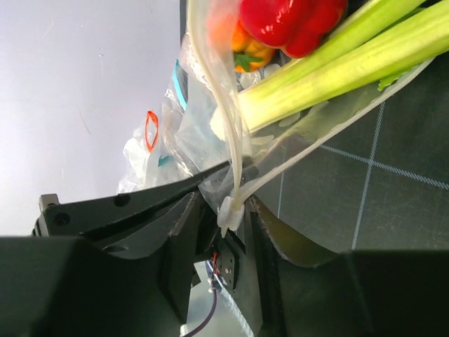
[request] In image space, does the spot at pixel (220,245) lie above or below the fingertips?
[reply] Below
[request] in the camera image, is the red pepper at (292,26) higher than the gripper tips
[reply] Yes
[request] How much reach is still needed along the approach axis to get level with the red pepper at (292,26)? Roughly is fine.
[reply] ~10 cm
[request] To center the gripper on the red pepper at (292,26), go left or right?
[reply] Right
